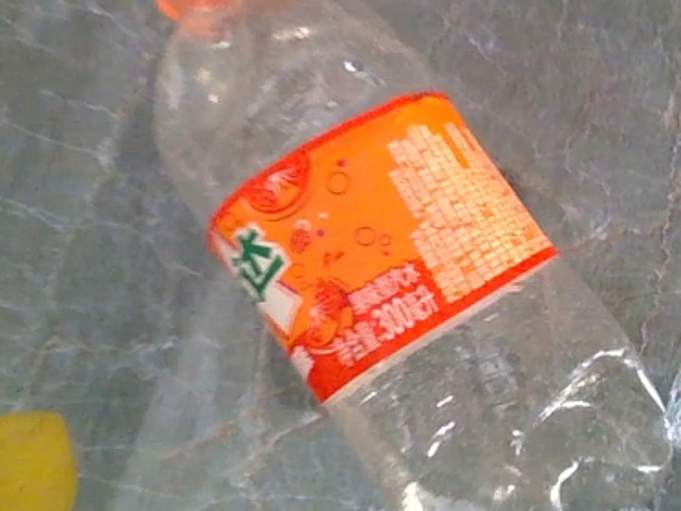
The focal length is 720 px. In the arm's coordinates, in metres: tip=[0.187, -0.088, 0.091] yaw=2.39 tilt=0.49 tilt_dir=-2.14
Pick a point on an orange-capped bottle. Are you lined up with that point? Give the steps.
Orange-capped bottle: pixel (383, 239)
Going straight down, the gripper lands at: (444, 395)
Gap right in the picture ~ -0.011 m
Gap up in the picture ~ 0.025 m
Picture right, in the arm's axes = (cos(yaw), sin(yaw)) = (cos(2.39), sin(2.39)) = (-0.731, 0.683)
Picture up, in the arm's axes = (-sin(yaw), cos(yaw)) = (-0.683, -0.731)
Move = gap right * picture right + gap up * picture up = -0.011 * (-0.731, 0.683) + 0.025 * (-0.683, -0.731) = (-0.009, -0.026) m
Goal = tip + move = (0.187, -0.088) + (-0.009, -0.026) = (0.178, -0.114) m
Distance to move = sqrt((-0.009)**2 + (-0.026)**2) = 0.028 m
Lined up (within 0.02 m)? 0.028 >= 0.02, so no
